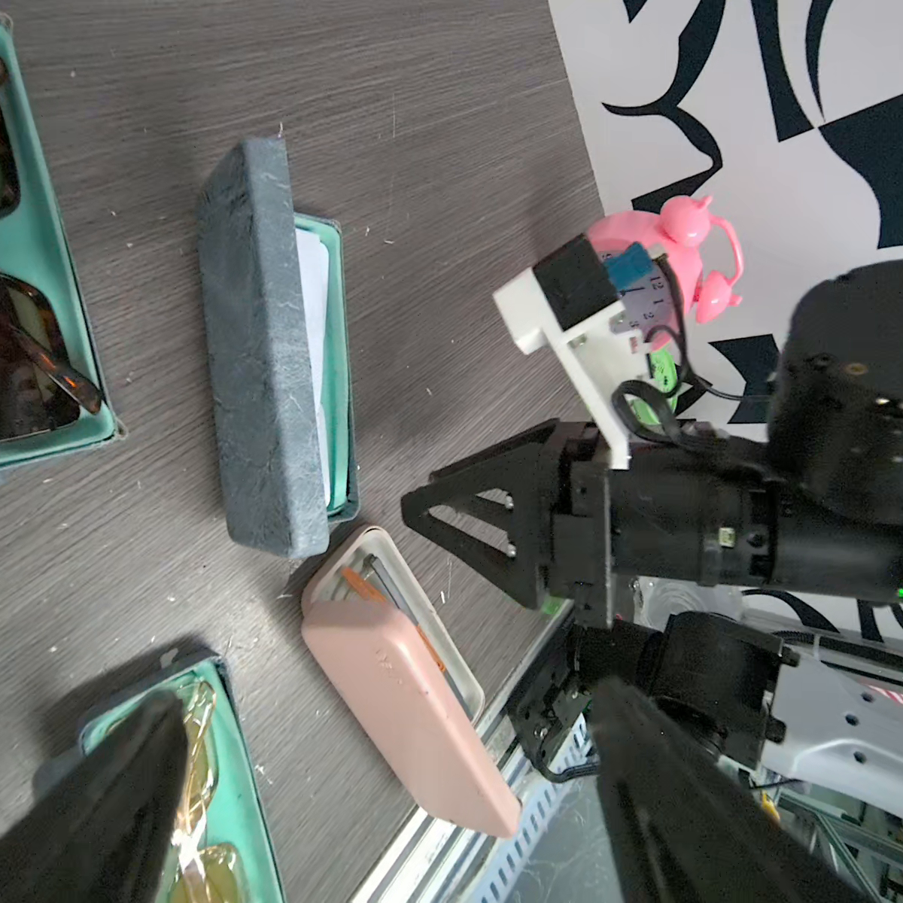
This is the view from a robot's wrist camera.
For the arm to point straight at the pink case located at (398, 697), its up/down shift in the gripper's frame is 139 mm down.
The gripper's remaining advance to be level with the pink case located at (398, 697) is 111 mm.
